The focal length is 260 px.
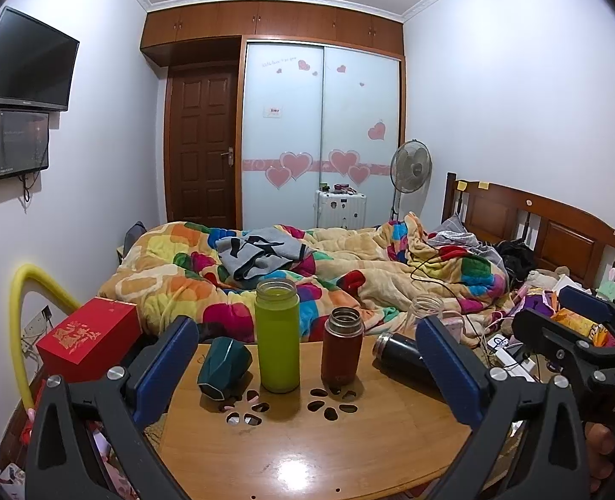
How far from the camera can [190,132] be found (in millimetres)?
2488

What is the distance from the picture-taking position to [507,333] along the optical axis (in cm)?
71.0

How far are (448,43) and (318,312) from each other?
84.98 inches

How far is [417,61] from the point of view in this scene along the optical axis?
70.54 inches

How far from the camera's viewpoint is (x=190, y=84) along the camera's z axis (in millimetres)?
2279

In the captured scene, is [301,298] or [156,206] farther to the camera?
[156,206]

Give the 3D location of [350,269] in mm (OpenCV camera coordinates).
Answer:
(161, 73, 961)

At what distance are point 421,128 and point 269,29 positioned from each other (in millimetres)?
1642

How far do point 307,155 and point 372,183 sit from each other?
0.685 m

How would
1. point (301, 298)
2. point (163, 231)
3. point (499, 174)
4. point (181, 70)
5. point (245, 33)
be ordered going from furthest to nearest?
1. point (181, 70)
2. point (245, 33)
3. point (499, 174)
4. point (163, 231)
5. point (301, 298)

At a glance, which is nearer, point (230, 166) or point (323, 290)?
point (323, 290)

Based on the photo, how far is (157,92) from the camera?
2177 millimetres

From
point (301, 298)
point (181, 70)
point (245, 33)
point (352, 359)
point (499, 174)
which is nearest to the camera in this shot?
point (352, 359)

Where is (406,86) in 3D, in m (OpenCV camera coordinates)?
(0.979, -1.592, 2.064)

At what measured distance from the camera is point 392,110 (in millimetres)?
2177

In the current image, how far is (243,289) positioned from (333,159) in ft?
5.741

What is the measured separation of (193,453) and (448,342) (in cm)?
34.6

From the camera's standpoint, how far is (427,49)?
62.57 inches

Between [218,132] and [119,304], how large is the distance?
250.4 cm

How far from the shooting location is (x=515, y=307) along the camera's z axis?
781mm

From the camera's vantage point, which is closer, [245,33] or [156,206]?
[245,33]

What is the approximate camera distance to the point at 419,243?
1022 millimetres

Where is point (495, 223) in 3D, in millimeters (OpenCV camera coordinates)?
(1121, -153, 1260)
